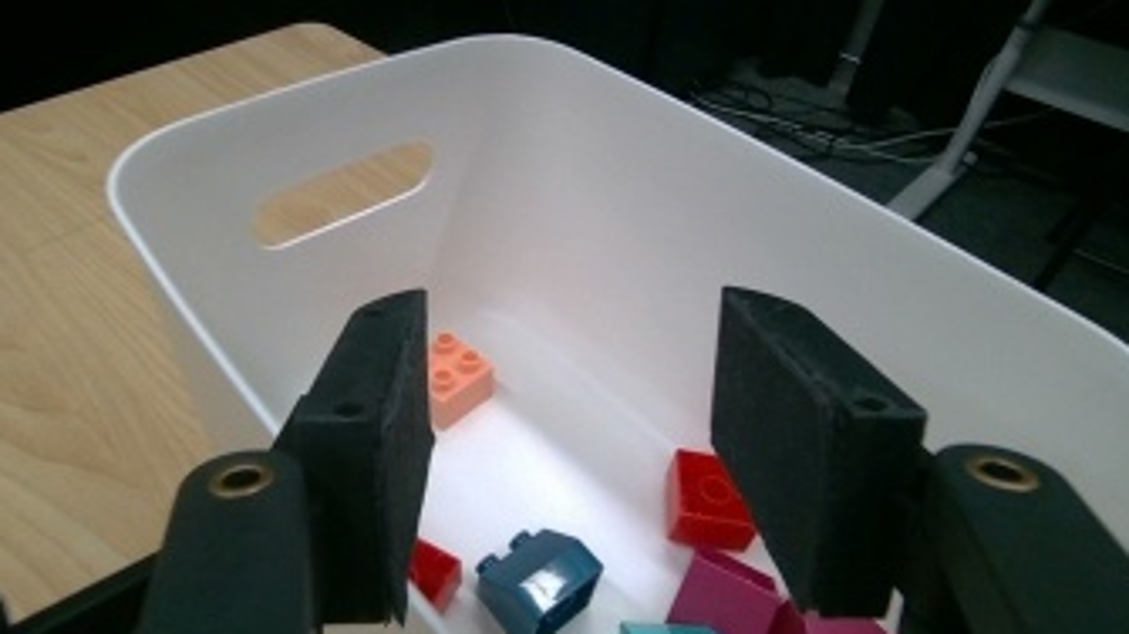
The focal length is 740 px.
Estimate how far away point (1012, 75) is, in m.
1.57
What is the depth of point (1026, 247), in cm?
155.7
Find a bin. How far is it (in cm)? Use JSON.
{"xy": [308, 126], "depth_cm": 25.7}
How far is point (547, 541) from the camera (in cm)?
26.1
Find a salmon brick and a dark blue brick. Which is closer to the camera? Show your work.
Salmon brick: pixel (463, 379), depth ≈ 31.8 cm
Dark blue brick: pixel (540, 581), depth ≈ 24.9 cm
Compare the depths: 24.9 < 31.8
Answer: dark blue brick
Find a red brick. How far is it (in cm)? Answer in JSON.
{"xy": [709, 497], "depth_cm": 28.2}
